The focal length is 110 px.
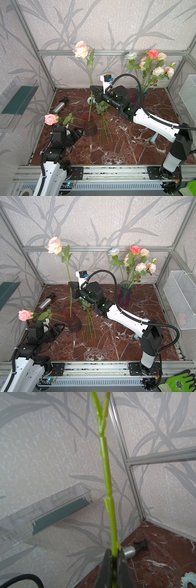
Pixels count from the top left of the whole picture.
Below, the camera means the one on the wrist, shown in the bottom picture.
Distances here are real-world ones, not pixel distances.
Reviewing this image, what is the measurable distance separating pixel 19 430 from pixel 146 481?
1.998 ft

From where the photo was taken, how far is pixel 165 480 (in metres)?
0.50

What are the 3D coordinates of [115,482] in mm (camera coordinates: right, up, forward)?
(110, 43, 658)

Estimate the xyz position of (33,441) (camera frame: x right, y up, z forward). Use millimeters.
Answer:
(-250, 178, 477)

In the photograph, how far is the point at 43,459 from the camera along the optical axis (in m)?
0.50

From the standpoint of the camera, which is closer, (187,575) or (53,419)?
(187,575)

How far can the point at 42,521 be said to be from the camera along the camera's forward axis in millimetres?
474

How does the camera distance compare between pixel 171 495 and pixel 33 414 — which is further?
pixel 171 495

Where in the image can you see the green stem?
(109, 487)

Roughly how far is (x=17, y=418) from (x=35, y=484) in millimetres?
233

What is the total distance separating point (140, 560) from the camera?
495 mm

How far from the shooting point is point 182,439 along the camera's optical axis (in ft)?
1.21

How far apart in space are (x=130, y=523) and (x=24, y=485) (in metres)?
0.62

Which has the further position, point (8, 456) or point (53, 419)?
point (53, 419)

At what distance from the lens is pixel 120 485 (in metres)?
0.68

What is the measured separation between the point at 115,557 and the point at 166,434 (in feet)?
1.62

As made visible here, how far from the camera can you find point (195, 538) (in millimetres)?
472

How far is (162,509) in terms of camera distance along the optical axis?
587 millimetres
